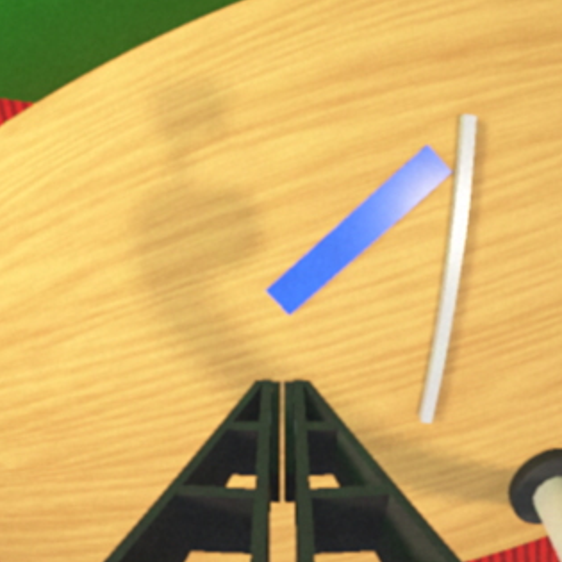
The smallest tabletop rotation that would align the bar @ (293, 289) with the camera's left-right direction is 44 deg.
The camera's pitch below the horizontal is 75 deg.
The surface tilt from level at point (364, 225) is 0 deg.
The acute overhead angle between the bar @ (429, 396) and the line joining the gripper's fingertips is 86 deg.
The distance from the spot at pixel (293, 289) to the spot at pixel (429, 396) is 152 mm.
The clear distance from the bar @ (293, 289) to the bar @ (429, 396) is 5 mm.
